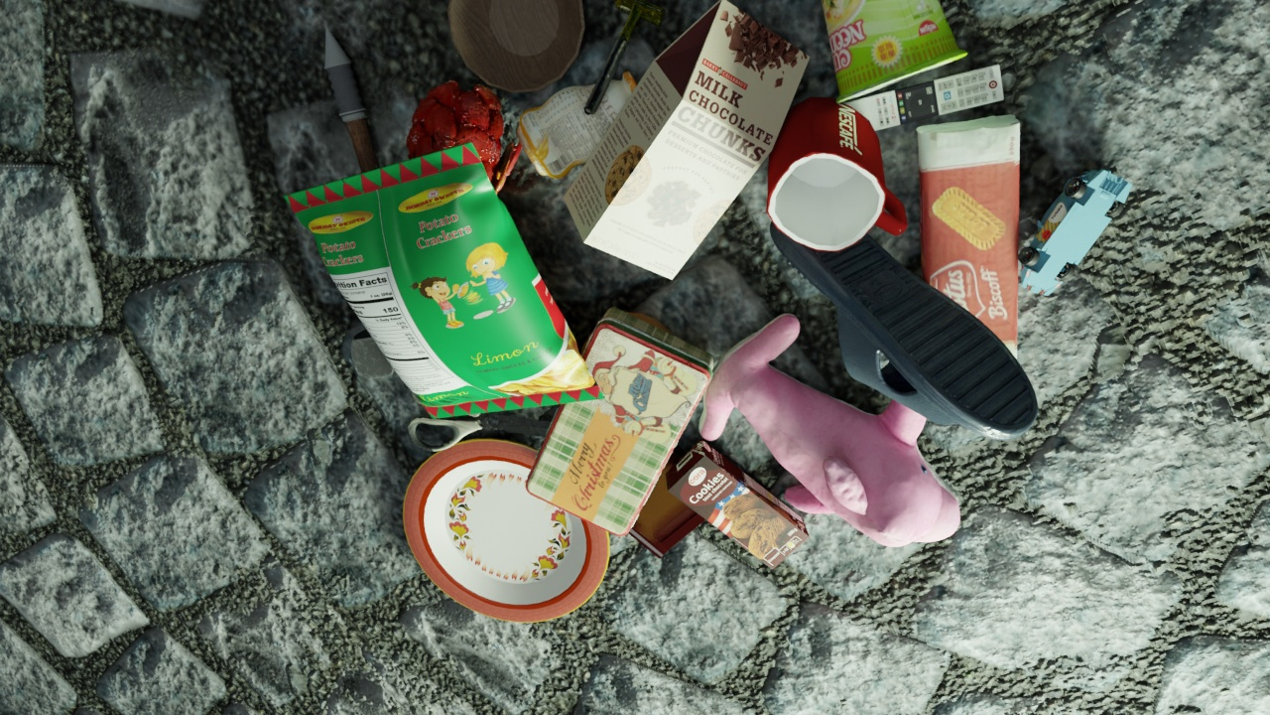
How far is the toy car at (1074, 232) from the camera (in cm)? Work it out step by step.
Edge pixels: (1110, 171), (1027, 289)
Real span: about 11.6 cm
Span in the image = sqrt((1110 - 1027)^2 + (289 - 171)^2) = 144 px
Focal length: about 910 px
Distance from the camera = focal length * real span / span in the image = 910 * 11.6 / 144 = 73.3 cm
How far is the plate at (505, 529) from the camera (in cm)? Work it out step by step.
Edge pixels: (405, 535), (608, 535)
Real span: about 21.9 cm
Span in the image = 608 - 405 = 203 px
Distance from the camera = focal length * real span / span in the image = 910 * 21.9 / 203 = 98.2 cm
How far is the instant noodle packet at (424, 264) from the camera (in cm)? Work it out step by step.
Edge pixels: (287, 198), (597, 395)
Real span: about 31.5 cm
Span in the image = sqrt((597 - 287)^2 + (395 - 198)^2) = 367 px
Distance from the camera = focal length * real span / span in the image = 910 * 31.5 / 367 = 78.1 cm
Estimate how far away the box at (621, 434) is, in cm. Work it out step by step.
Edge pixels: (664, 329), (572, 514)
Real span: about 19.3 cm
Span in the image = sqrt((664 - 572)^2 + (514 - 329)^2) = 207 px
Distance from the camera = focal length * real span / span in the image = 910 * 19.3 / 207 = 84.8 cm
